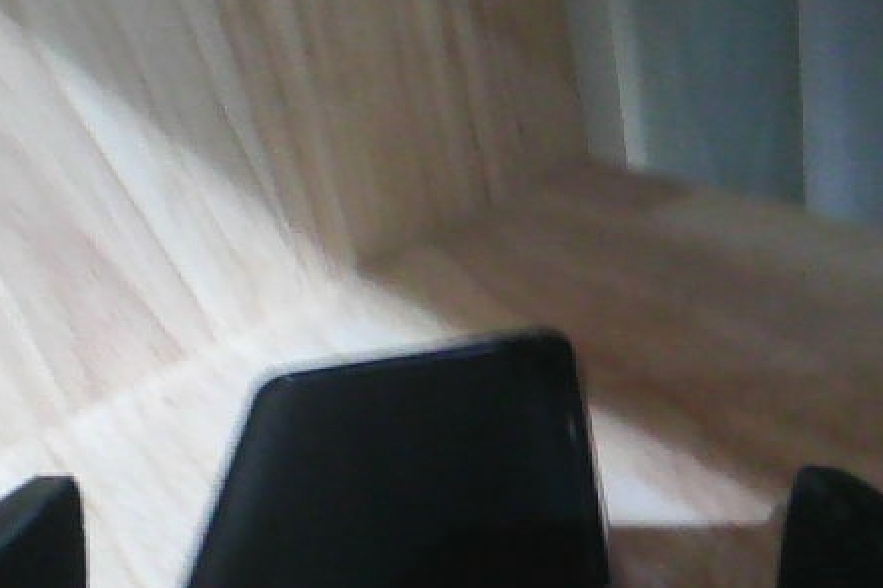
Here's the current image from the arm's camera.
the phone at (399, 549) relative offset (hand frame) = Left by 0.2 inches, then down by 0.5 inches, then forward by 0.7 inches.
